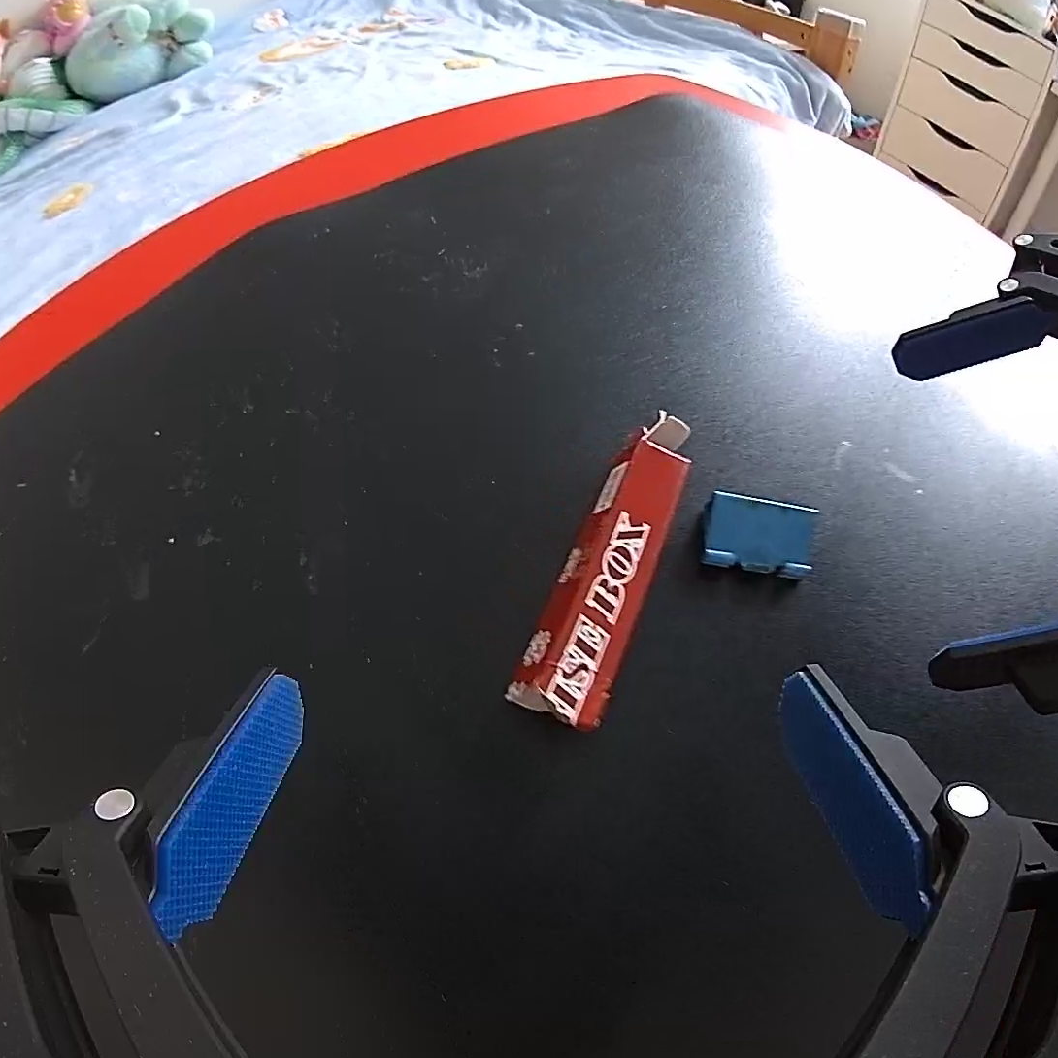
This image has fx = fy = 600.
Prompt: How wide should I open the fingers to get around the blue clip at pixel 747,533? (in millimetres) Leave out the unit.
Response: 20

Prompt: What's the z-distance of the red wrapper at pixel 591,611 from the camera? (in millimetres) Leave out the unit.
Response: 138

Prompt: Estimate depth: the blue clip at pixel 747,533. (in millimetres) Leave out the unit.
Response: 160

